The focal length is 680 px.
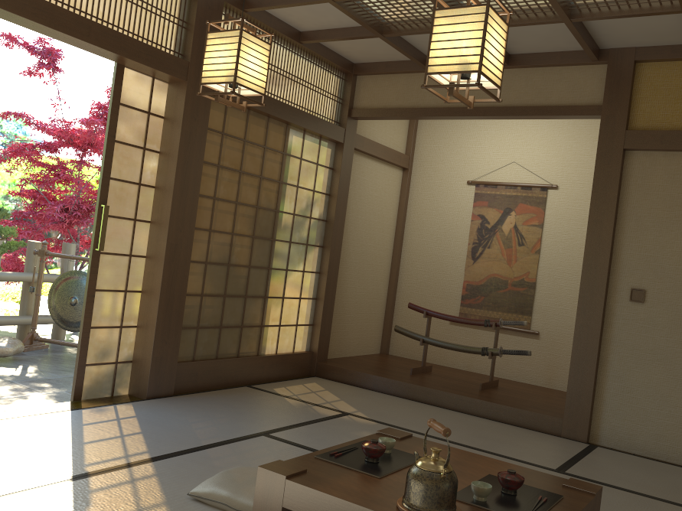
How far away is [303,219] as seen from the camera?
20.3 ft

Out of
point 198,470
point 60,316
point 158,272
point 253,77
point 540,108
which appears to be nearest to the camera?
point 253,77

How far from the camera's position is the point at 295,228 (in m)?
6.09

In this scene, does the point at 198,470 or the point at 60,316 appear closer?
the point at 198,470

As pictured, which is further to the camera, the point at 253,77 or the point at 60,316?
the point at 60,316

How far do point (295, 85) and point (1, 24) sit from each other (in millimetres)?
6254

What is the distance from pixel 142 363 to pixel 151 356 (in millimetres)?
101

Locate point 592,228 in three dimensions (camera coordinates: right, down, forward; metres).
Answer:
(1.91, -0.21, 5.16)

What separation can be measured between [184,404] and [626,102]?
3910mm

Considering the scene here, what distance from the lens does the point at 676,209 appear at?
4929mm

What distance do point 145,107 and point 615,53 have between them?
11.5ft

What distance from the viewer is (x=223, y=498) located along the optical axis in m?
2.92

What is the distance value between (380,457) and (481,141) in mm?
5064

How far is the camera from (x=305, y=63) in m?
5.96

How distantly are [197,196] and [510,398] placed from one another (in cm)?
312

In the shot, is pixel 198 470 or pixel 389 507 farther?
pixel 198 470

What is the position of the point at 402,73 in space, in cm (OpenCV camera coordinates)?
(56, -167, 623)

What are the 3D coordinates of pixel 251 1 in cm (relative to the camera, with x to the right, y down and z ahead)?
(-67, -190, 507)

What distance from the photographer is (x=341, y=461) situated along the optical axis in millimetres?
2665

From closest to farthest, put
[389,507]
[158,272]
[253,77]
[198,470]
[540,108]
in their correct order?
[389,507], [253,77], [198,470], [158,272], [540,108]

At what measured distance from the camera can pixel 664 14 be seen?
14.6ft

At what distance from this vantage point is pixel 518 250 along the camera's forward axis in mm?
6897

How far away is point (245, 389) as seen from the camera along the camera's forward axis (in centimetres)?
541
